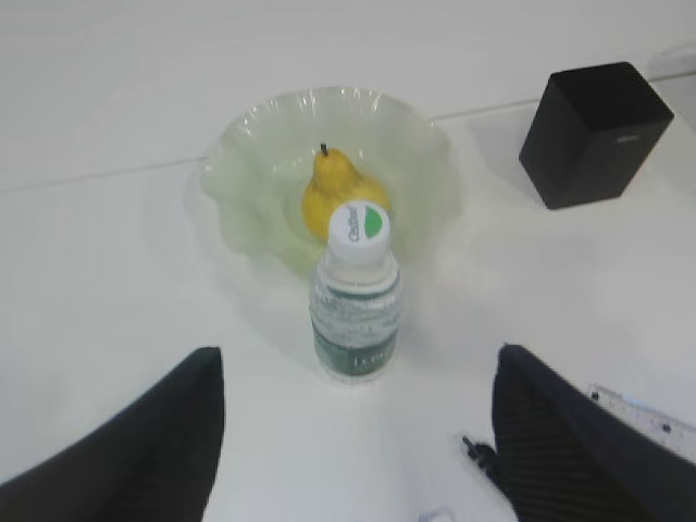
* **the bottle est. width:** 0.054 m
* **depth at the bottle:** 0.289 m
